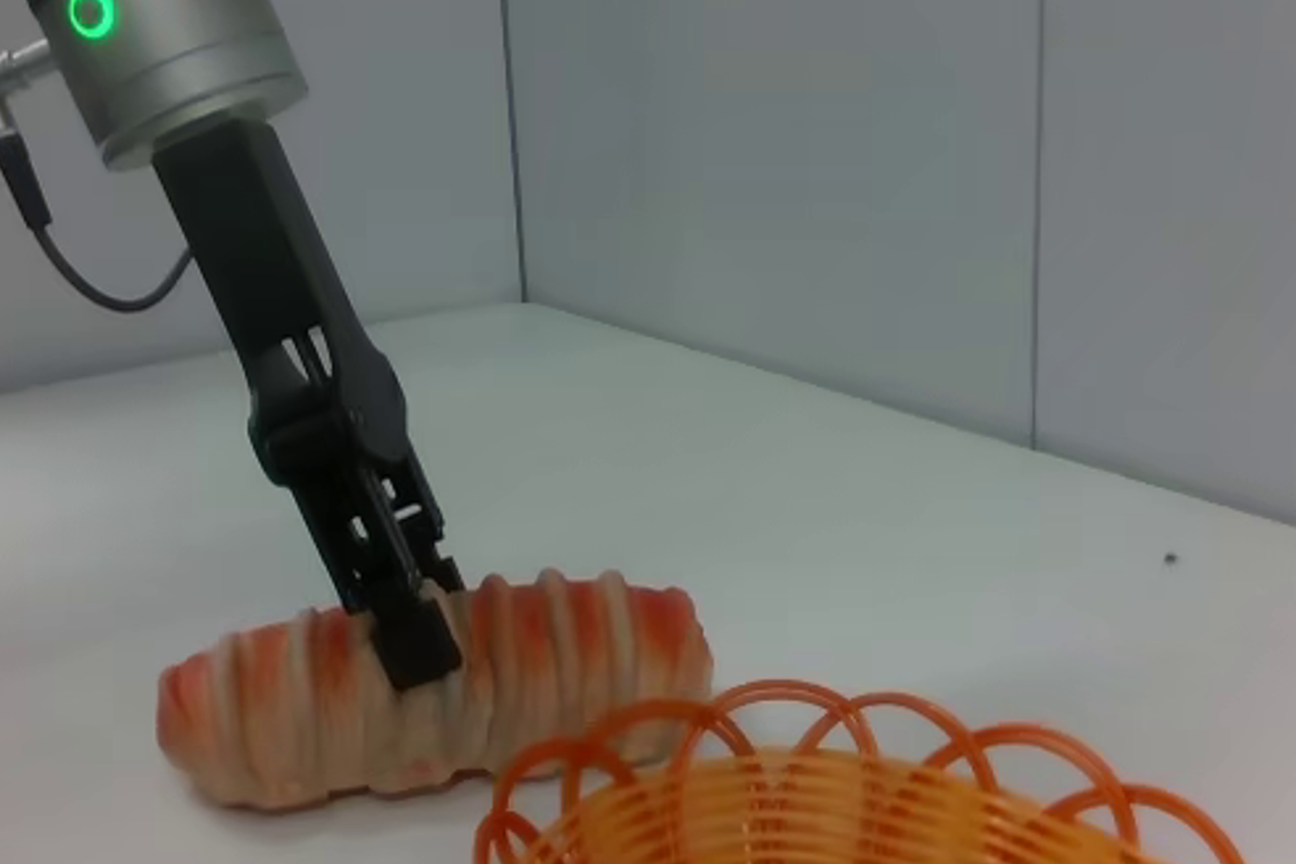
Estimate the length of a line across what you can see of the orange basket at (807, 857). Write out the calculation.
Real size ≈ 13.5 cm
Edge pixels: (478, 829), (1220, 829)
Apparent size = 1220 - 478 = 742 px
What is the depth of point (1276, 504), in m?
0.562
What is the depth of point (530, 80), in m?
0.957
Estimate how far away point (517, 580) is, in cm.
54.8
